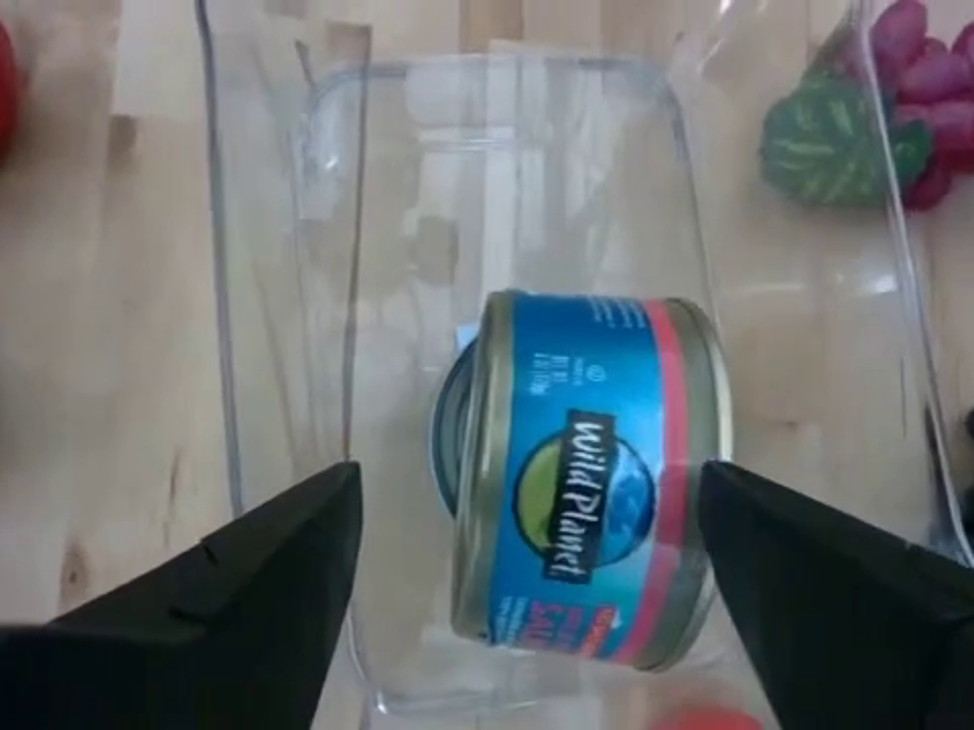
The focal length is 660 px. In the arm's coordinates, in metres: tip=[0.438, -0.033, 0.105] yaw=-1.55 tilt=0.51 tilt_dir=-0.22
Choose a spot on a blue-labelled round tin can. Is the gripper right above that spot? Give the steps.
Blue-labelled round tin can: at (583, 503)
Going straight down, the gripper lands at: (529, 484)
Gap right in the picture ~ 0.009 m
Gap up in the picture ~ -0.003 m
Picture right, in the arm's axes = (cos(yaw), sin(yaw)) = (cos(-1.55), sin(-1.55)) = (0.021, -1.000)
Picture up, in the arm's axes = (-sin(yaw), cos(yaw)) = (1.000, 0.021)
Move = gap right * picture right + gap up * picture up = 0.009 * (0.021, -1.000) + (-0.003) * (1.000, 0.021) = (-0.003, -0.009) m
Target = tip + move = (0.438, -0.033) + (-0.003, -0.009) = (0.435, -0.042) m
Length of the move = sqrt((-0.003)**2 + (-0.009)**2) = 0.009 m
Lined up (within 0.02 m)? 0.009 < 0.02, so yes
